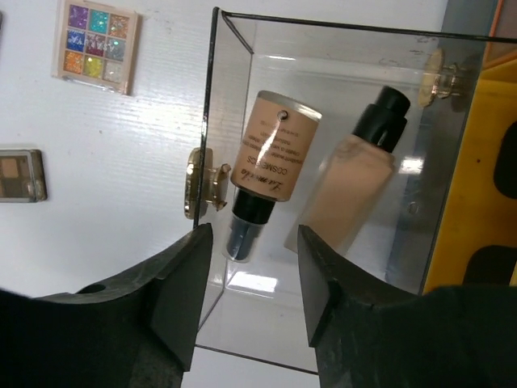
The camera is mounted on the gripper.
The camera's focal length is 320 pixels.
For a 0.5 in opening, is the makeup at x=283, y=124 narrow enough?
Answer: no
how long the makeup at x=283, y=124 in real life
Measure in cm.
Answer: 9.5 cm
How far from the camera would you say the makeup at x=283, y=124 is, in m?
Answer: 0.159 m
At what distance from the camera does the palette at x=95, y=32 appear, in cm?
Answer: 27.6 cm
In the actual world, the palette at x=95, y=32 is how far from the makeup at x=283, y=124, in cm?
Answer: 22.4 cm
